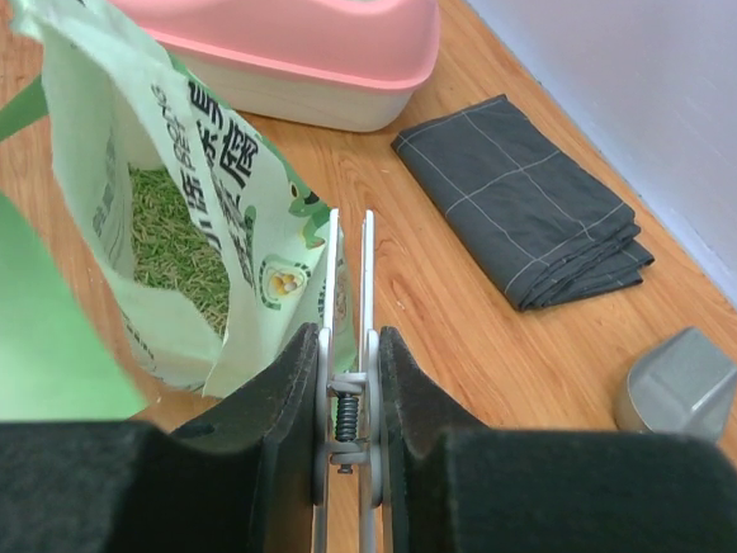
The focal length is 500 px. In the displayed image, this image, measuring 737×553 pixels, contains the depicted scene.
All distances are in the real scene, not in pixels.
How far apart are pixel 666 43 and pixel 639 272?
26.0cm

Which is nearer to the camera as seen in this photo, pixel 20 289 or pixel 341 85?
pixel 20 289

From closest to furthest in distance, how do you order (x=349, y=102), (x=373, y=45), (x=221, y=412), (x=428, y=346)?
(x=221, y=412)
(x=428, y=346)
(x=373, y=45)
(x=349, y=102)

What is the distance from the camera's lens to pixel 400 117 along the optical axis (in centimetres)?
58.0

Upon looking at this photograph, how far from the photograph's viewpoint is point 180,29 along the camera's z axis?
0.441 meters

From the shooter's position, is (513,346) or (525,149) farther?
(525,149)

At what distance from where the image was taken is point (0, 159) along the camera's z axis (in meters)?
0.436

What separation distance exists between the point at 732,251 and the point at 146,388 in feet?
1.937

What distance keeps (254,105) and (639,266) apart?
0.433 m

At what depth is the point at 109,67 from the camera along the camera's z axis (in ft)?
0.544

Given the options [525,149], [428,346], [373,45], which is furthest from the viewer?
[525,149]

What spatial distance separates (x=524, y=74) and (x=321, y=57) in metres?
0.367

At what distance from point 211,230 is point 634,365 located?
1.184ft

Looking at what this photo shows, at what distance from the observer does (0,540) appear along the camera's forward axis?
0.030 meters

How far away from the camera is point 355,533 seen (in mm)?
325

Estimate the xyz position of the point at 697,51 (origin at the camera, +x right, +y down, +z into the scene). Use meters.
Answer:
(0.349, -0.239, 0.512)

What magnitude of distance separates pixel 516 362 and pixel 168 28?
16.87 inches

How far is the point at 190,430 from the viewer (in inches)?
2.90

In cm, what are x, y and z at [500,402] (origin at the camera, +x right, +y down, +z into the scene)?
(10.7, 10.2, 39.9)

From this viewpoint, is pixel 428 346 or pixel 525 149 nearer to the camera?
pixel 428 346

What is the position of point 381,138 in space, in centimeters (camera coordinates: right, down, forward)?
(1.4, -15.4, 55.1)

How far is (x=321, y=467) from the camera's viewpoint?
0.110m

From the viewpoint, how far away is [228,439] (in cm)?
6.9
